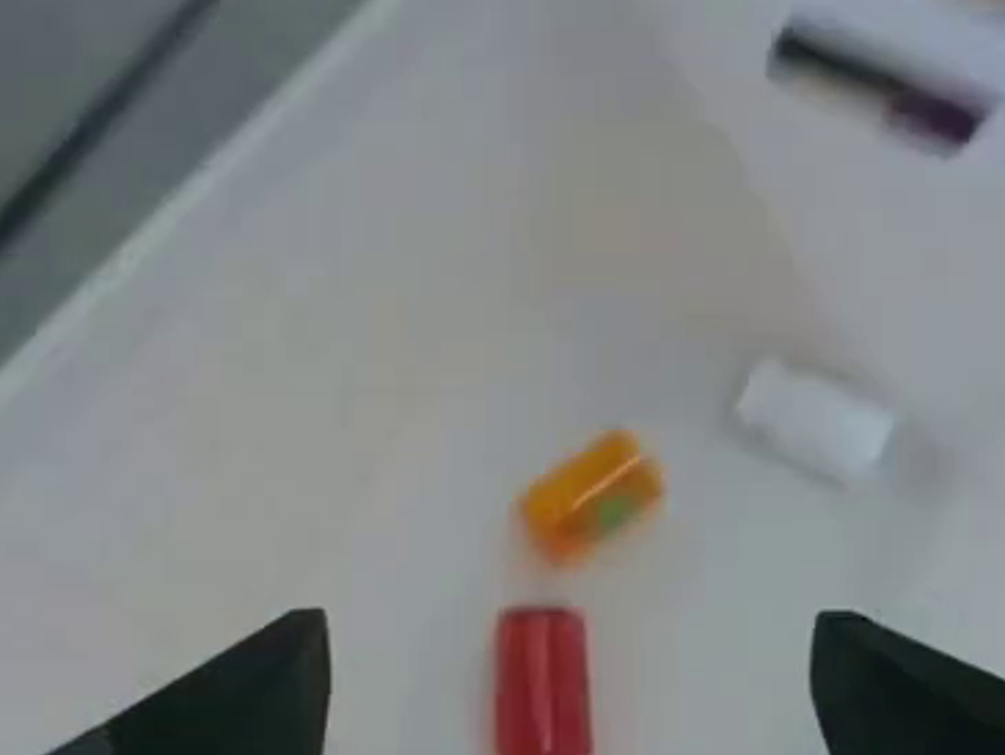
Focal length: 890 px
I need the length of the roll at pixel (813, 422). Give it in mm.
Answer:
78
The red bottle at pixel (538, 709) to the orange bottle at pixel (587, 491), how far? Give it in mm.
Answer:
106
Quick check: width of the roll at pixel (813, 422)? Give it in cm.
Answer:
4.8
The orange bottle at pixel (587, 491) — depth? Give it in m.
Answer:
0.434
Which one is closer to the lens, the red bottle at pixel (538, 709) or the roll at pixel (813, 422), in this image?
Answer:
red bottle
